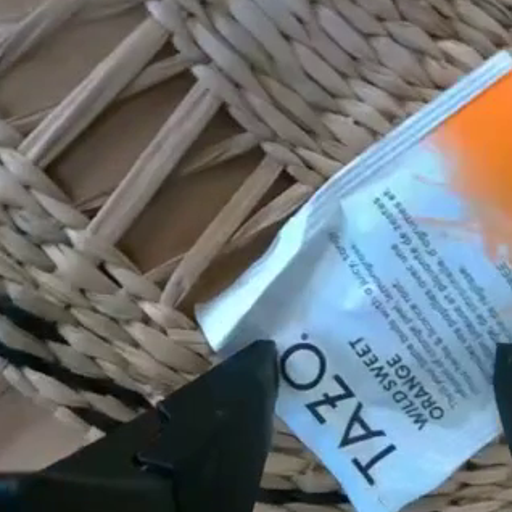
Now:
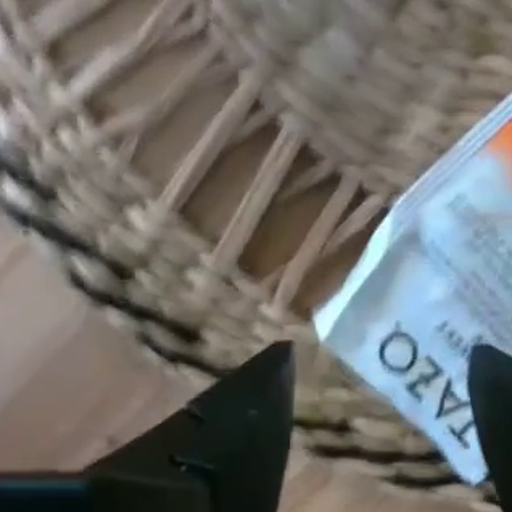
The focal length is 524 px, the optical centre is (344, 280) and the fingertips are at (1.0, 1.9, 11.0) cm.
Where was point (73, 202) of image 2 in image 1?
out of view
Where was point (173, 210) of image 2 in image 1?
[35, 166]
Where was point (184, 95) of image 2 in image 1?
[66, 19]
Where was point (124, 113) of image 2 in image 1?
out of view
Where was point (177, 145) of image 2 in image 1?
[50, 84]
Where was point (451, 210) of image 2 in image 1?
[380, 206]
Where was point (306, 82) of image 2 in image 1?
[232, 32]
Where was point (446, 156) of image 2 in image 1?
[383, 142]
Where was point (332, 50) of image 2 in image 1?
out of view
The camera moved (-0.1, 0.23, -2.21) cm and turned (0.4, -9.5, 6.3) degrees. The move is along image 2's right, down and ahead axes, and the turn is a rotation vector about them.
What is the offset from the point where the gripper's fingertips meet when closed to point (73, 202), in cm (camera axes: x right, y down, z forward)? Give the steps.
Same point in image 1: out of view, so can't triangulate
Depth ≈ 12.6 cm
Right of the camera = (x - centre x) × depth / focal length = (73 - 344) × 12.6 / 524 = -6.5 cm
Down from the camera = (y - centre y) × depth / focal length = (202 - 280) × 12.6 / 524 = -1.9 cm
Offset = (right, down, depth) - fingertips = (-6.5, -1.9, 12.6) - (1.0, 1.9, 11.0) = (-7.5, -3.8, 1.6) cm
Between the fingers? no
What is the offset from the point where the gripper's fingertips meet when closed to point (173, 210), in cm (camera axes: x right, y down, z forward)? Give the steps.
Same point in image 1: (35, 166)
Lens distortion: small
Without the rotation = (35, 166) rotated by (-0.4, 9.5, -6.3) degrees = (133, 206)
Disparity in x = 133 - 173 = -40 px
Pixels from centre = 133 - 344 = -211 px
Depth = (focal length × move right - pixels from centre × move ahead) / disparity = (524 × (-0.1) - (-211) × (-2.21)) / (-40) = (-52.4 - 466.31) / (-40) = -518.71 / (-40) = 13.0 cm
Right of the camera = (x - centre x) × depth / focal length = (173 - 344) × 13.0 / 524 = -4.2 cm
Down from the camera = (y - centre y) × depth / focal length = (210 - 280) × 13.0 / 524 = -1.7 cm
Offset = (right, down, depth) - fingertips = (-4.2, -1.7, 13.0) - (1.0, 1.9, 11.0) = (-5.2, -3.6, 2.0) cm
Between the fingers? no
